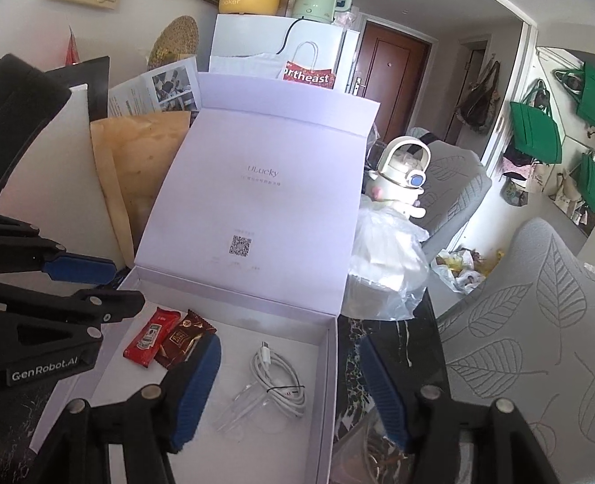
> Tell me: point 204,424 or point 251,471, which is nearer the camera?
Closer: point 251,471
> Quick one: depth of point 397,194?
Point 397,194 sits about 447 mm away.
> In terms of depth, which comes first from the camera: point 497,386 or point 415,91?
Pretty sure it's point 497,386.
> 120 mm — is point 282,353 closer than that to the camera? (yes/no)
No.
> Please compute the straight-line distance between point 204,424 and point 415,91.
Close to 4143 mm.
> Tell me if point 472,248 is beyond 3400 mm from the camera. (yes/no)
No.
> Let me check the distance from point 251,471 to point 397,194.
Straight line: 444 mm.
